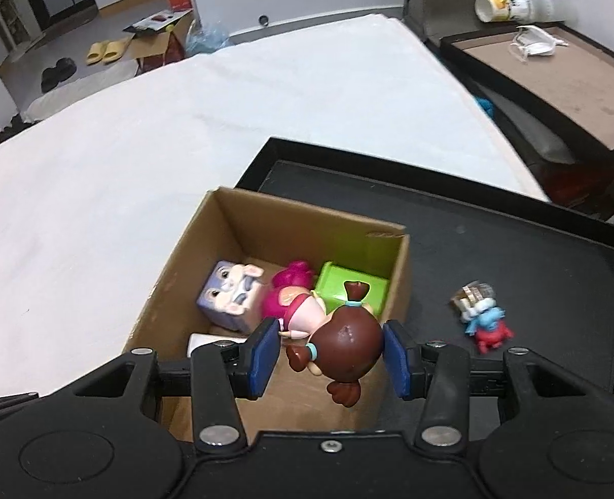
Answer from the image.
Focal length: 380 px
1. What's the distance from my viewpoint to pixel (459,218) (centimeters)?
About 36.0cm from the camera.
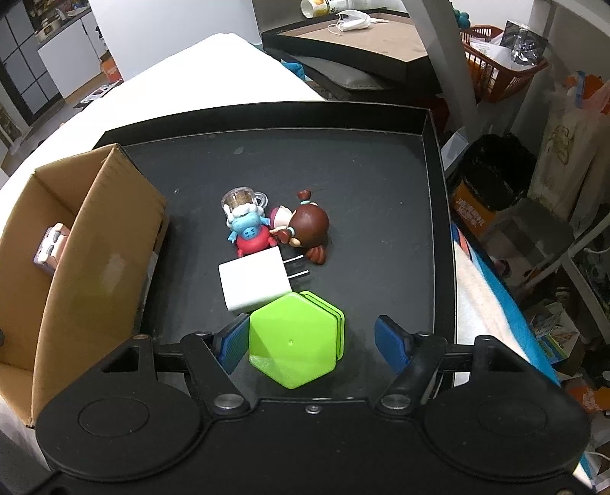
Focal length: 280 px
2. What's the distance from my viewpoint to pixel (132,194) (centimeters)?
About 17.7cm from the camera.
